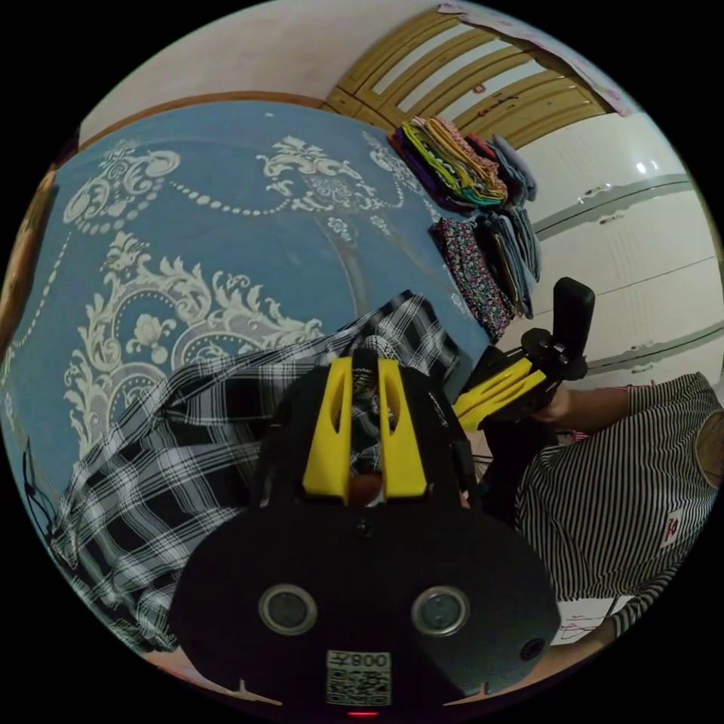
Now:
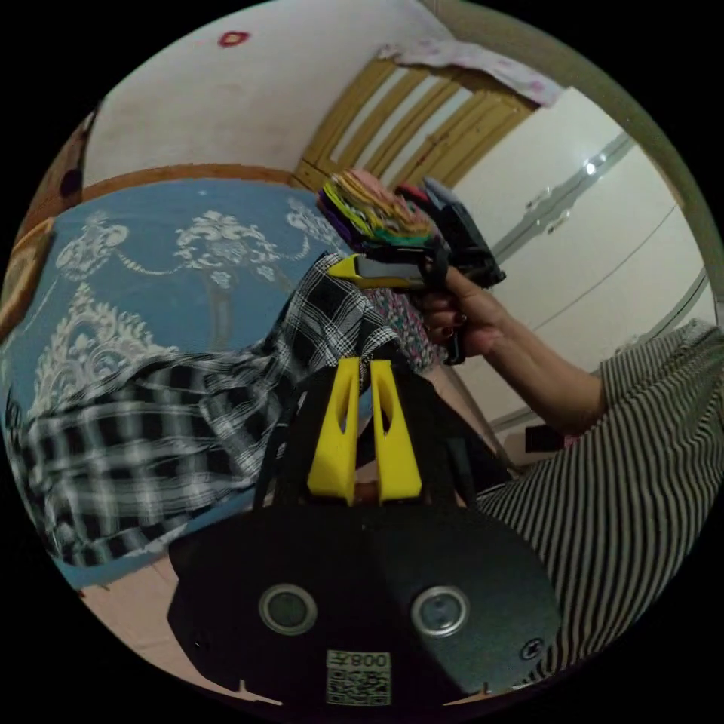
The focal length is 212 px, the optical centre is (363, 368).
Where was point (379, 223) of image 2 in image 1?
[470, 183]
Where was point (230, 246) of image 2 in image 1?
[330, 184]
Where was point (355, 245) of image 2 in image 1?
[439, 198]
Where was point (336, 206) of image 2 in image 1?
[419, 151]
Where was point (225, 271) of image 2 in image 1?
[339, 217]
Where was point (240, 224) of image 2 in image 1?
[330, 157]
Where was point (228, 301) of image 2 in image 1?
[356, 258]
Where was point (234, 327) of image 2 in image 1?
[372, 293]
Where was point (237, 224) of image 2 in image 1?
[326, 156]
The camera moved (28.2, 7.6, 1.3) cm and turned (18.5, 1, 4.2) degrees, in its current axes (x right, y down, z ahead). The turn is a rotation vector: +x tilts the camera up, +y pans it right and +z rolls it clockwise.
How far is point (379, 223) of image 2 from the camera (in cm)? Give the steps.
Same point in image 1: (470, 183)
Lens distortion: too large to triangulate
Depth ≈ 73.6 cm
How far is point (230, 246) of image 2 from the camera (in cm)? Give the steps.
Same point in image 1: (330, 184)
Lens distortion: too large to triangulate
Depth ≈ 49.1 cm
